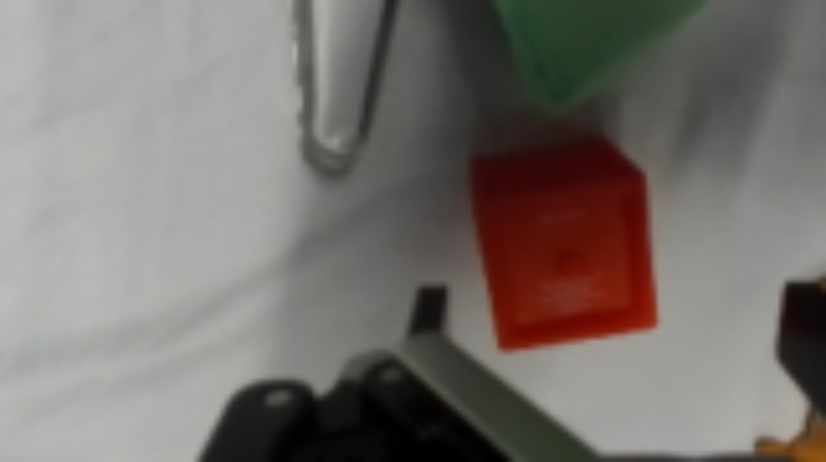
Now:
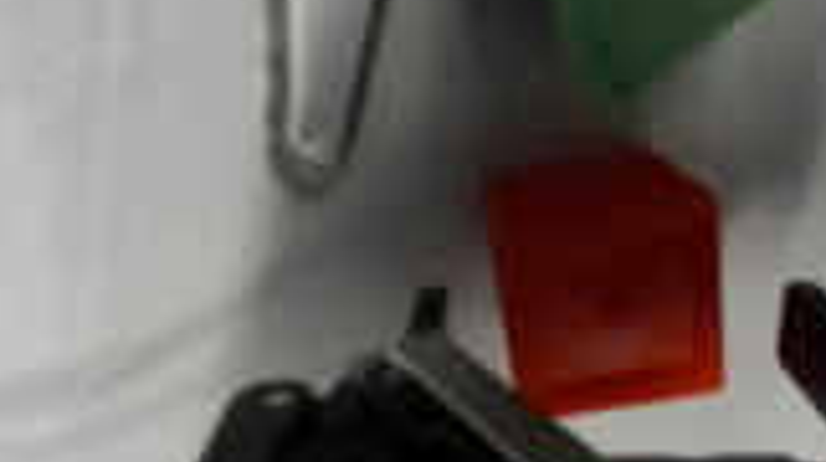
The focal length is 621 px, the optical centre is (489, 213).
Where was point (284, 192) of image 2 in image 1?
[312, 177]
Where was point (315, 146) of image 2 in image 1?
[336, 139]
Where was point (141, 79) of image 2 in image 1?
[199, 89]
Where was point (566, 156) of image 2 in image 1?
[538, 145]
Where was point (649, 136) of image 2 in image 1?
[605, 128]
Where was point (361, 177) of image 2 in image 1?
[373, 164]
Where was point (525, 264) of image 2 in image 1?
[498, 229]
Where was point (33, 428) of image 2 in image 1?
[114, 370]
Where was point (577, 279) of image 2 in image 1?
[539, 240]
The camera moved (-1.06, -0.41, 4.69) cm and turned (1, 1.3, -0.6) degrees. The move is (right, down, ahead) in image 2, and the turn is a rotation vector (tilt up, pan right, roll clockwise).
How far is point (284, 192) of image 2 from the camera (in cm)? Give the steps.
Same point in image 1: (312, 177)
Lens distortion: small
Corrected for the turn = (312, 177) rotated by (-1, -1.3, 0.6) degrees = (297, 186)
Parallax in x = 297 - 284 = 13 px
Pixels from centre = 297 - 489 = -192 px
Depth = (focal length * move right - pixels from centre * move ahead) / parallax = (621 * (-1.06) - (-192) * 4.69) / 13 = (-658.26 - (-900.48)) / 13 = 242.22 / 13 = 18.6 cm
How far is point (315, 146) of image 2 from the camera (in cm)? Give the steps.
Same point in image 1: (336, 139)
Lens distortion: small
Corrected for the turn = (336, 139) rotated by (-1, -1.3, 0.6) degrees = (322, 148)
Parallax in x = 322 - 315 = 7 px, too small to triangulate
Estimated depth: about 18.8 cm
